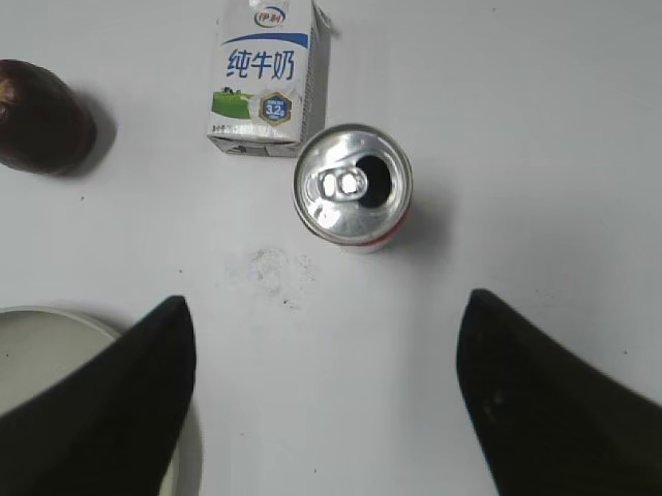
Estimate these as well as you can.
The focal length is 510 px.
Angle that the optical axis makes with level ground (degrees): 84
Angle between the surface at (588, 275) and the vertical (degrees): 90
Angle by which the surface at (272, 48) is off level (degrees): 16
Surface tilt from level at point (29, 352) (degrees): 7
